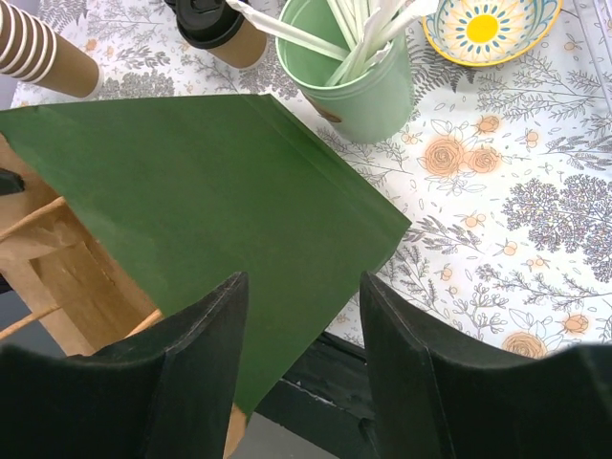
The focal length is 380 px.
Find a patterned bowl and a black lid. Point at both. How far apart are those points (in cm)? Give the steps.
Patterned bowl: at (472, 32), depth ≈ 40.3 cm
Black lid: at (208, 23), depth ≈ 39.9 cm
Offset in the image plane ≈ 28.5 cm
Depth offset = 40.3 − 39.9 = 0.4 cm
Distance = √(offset in the image plane² + depth offset²) = √(28.5² + 0.4²) = 28.5 cm
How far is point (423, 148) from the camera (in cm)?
42.3
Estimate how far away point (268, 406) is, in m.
0.47
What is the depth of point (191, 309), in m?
0.10
